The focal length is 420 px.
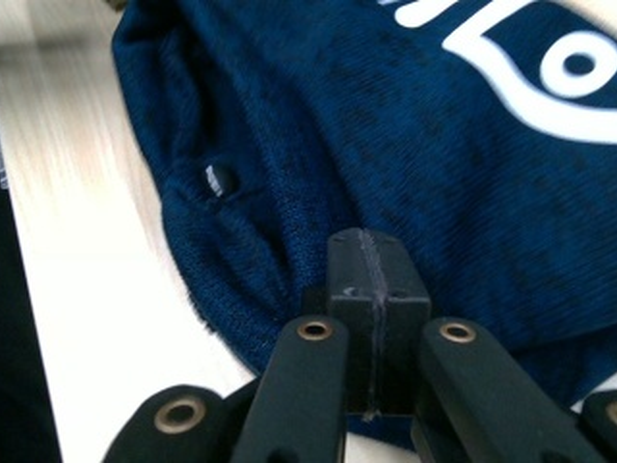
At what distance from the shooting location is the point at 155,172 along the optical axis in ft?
0.632

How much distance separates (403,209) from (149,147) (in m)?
0.130

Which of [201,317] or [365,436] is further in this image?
[201,317]

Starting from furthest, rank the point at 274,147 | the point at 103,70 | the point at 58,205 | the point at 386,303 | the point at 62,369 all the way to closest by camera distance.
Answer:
the point at 103,70 > the point at 58,205 > the point at 62,369 > the point at 274,147 > the point at 386,303

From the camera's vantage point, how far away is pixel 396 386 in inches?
3.13

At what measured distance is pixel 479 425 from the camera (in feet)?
0.167

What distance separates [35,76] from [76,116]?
60 mm

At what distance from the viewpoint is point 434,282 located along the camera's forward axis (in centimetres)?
10.9

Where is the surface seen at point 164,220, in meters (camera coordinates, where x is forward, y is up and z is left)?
(0.173, 0.004, 0.059)

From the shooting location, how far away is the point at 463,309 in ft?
0.350

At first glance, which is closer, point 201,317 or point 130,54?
point 201,317

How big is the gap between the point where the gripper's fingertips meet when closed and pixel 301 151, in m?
0.047

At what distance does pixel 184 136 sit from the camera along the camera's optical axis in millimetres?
193

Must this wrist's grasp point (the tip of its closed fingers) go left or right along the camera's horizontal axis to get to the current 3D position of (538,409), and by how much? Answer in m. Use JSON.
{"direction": "right", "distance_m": 0.018}

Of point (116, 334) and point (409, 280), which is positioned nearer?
point (409, 280)

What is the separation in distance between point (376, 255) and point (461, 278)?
3.1 centimetres

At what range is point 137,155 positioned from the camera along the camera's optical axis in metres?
0.217

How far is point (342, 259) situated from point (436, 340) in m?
0.029

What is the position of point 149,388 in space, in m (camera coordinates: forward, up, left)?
(0.155, -0.058, 0.058)

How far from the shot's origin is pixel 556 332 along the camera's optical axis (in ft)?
0.310

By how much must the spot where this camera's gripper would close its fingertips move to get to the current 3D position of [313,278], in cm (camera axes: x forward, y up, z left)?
(0.6, -0.7, 1.0)

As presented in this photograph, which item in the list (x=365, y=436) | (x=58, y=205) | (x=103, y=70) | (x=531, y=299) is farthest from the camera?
(x=103, y=70)

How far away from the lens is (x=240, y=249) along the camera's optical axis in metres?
0.154

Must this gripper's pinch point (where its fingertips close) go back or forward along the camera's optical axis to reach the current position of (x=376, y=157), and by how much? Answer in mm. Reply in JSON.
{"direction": "forward", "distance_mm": 20}

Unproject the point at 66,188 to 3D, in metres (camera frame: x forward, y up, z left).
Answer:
(0.214, 0.022, 0.122)

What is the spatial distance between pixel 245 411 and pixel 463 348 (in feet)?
0.116
